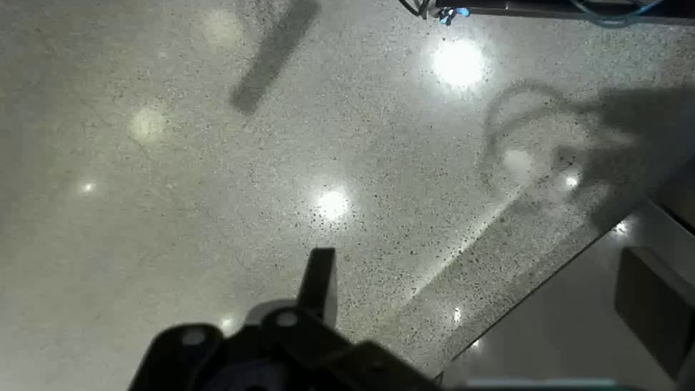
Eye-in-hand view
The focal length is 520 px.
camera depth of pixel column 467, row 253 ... 116 cm
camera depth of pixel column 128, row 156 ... 127 cm
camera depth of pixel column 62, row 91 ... 125 cm
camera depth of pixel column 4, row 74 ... 127 cm
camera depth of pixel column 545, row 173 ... 108 cm
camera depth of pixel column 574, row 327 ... 92 cm
